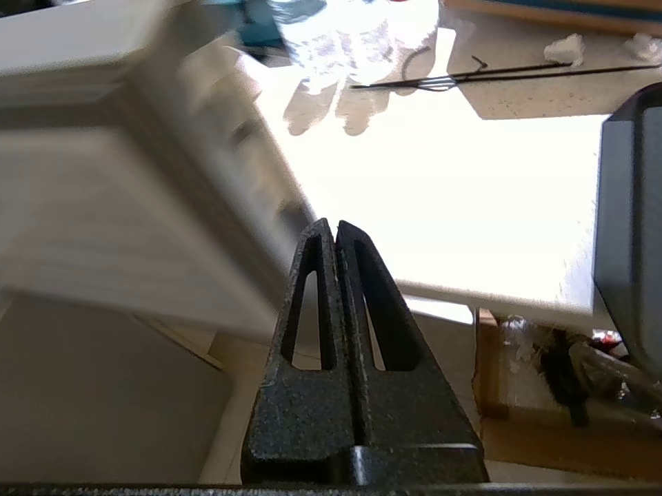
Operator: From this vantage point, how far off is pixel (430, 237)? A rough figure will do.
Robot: 19 inches.
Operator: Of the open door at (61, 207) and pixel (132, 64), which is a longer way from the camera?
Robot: The open door at (61, 207).
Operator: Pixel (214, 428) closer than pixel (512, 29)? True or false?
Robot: False.
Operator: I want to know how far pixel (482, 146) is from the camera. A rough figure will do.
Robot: 20 inches.
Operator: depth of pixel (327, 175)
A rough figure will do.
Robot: 22 inches.
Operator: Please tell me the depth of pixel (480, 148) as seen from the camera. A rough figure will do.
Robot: 20 inches.
